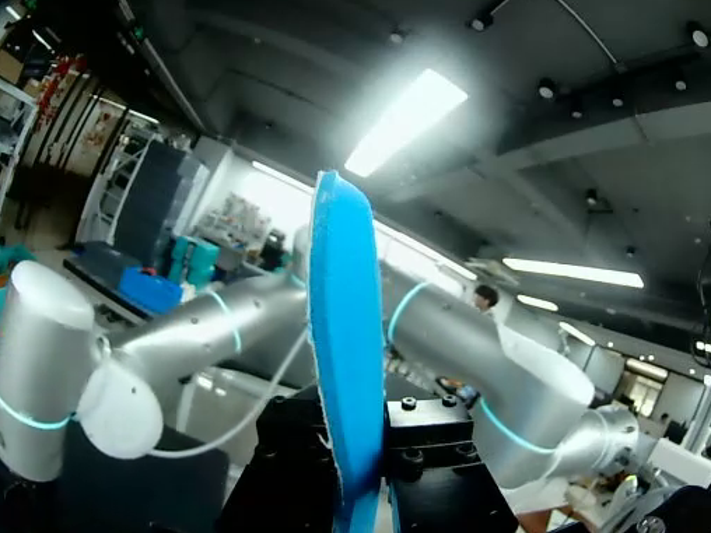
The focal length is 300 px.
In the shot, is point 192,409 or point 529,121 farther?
point 529,121

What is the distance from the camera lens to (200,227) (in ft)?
15.934

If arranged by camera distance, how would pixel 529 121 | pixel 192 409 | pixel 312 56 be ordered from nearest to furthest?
pixel 192 409 → pixel 529 121 → pixel 312 56

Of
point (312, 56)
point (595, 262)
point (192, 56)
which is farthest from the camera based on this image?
point (595, 262)

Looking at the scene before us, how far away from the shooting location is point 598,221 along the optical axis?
2.868 m

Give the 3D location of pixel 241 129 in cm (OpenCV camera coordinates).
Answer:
(-221.2, -263.9, 498.8)

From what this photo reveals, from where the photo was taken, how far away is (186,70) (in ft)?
10.399

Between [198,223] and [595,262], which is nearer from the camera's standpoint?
[595,262]

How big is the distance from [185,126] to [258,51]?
2912 millimetres

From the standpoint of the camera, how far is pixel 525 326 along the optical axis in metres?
5.322

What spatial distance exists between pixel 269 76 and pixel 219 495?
4340mm

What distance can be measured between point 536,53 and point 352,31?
1695 millimetres

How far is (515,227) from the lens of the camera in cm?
407.1

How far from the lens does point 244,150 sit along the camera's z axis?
198.08 inches

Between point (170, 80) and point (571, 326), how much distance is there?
8.627 meters

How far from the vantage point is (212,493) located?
442mm

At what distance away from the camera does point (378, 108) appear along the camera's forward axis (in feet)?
10.213

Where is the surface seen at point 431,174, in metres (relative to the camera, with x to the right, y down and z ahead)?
(1.008, -1.229, 3.722)

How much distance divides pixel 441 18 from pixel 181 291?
103.85 inches

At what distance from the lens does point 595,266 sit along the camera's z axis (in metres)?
3.448

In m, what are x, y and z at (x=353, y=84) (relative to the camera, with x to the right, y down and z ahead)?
(-0.036, -2.042, 2.884)

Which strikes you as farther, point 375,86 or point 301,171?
point 301,171

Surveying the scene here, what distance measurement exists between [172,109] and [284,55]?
3051 mm
